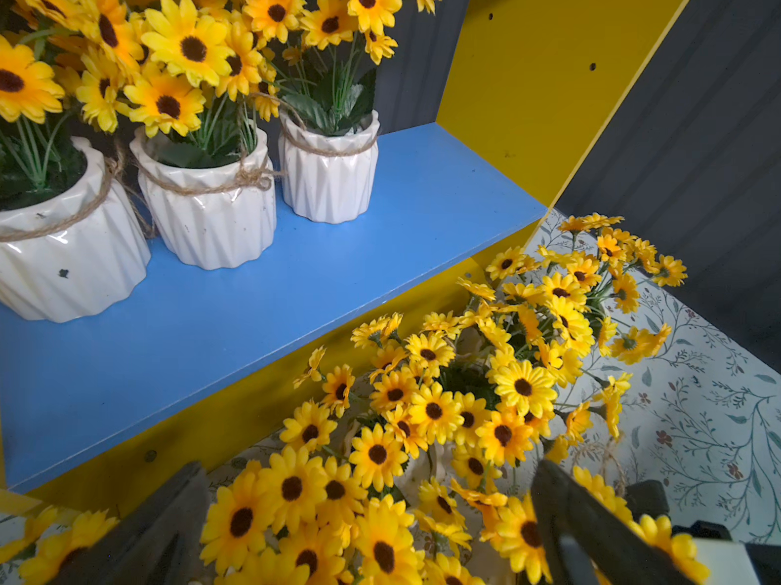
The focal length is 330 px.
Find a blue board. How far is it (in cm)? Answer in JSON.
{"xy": [106, 373], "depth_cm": 20.4}
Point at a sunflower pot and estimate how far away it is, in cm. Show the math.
Position in the image: (326, 188)
Edge pixels: (329, 136), (335, 223)
Apparent size = √((335 - 329)² + (223 - 136)²) = 87 px
Real size ≈ 7.3 cm
Distance from the camera = focal length · real size / apparent size = 330 · 7.3 / 87 = 27.7 cm
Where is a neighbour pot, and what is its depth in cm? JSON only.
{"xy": [218, 228], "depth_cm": 23.4}
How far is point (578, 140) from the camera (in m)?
0.337
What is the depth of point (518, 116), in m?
0.377
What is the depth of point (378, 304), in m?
0.277
